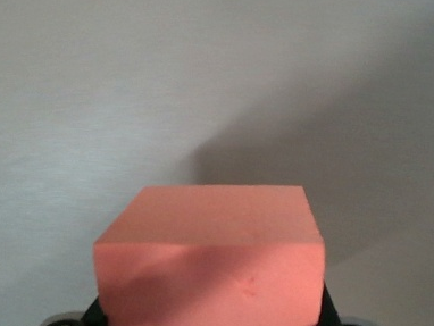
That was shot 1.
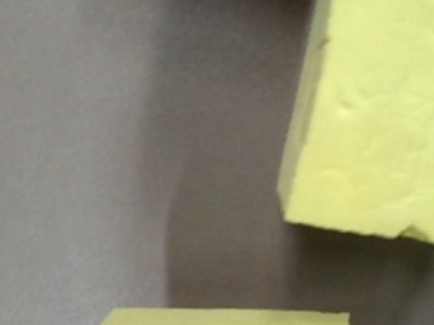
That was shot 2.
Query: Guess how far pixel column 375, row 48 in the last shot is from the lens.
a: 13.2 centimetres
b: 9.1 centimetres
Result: a
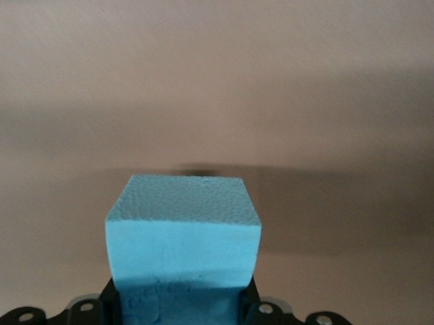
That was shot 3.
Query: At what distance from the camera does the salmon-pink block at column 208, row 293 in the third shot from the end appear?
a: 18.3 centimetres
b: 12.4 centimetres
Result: b
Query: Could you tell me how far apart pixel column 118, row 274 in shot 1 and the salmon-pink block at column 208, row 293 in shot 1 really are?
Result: 2.5 centimetres
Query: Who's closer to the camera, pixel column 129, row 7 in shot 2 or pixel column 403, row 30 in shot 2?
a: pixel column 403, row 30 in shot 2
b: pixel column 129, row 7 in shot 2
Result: a
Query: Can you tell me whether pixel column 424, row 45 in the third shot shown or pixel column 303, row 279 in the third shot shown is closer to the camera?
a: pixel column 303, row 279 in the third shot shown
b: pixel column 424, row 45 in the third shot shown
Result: b
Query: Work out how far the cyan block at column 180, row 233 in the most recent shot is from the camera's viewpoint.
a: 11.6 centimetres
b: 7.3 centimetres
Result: a
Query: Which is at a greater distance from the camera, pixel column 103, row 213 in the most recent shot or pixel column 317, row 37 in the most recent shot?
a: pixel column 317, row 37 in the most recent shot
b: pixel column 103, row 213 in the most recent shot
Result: b
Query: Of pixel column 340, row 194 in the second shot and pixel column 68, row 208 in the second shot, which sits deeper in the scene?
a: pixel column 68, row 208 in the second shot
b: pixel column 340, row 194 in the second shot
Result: a
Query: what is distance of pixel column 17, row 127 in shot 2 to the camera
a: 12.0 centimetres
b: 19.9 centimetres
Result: b
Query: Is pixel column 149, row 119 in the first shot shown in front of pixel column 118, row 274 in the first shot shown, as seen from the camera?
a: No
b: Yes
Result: a
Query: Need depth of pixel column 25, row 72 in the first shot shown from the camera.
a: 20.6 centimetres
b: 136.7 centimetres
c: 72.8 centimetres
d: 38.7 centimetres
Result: a
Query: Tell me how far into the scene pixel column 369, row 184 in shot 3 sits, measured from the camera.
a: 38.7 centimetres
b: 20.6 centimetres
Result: b
